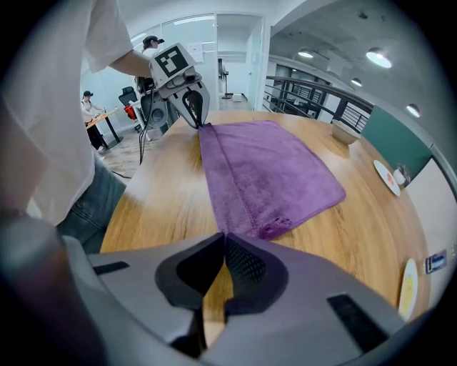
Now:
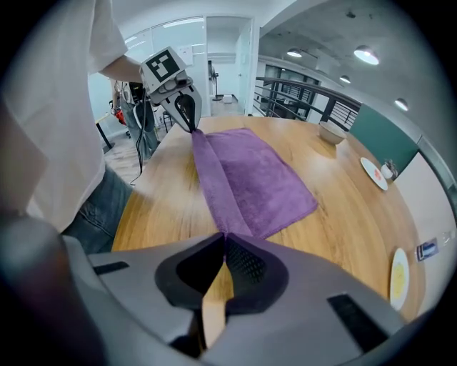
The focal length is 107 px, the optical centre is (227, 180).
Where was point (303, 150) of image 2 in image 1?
[315, 147]
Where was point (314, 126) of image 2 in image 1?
[326, 125]
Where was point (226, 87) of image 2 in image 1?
[235, 86]
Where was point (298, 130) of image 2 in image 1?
[309, 127]
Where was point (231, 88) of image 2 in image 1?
[241, 87]
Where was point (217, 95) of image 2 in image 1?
[226, 93]
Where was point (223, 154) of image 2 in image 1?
[230, 146]
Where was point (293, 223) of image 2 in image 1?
[305, 223]
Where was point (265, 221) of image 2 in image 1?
[275, 220]
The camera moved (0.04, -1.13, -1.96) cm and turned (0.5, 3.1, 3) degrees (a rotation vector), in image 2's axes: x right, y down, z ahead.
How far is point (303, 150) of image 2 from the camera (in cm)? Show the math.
Same point in image 1: (315, 147)
Lens distortion: too large to triangulate
Estimated depth ≈ 25.8 cm
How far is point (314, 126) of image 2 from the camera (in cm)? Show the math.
Same point in image 1: (326, 125)
Lens distortion: too large to triangulate
Estimated depth ≈ 38.5 cm
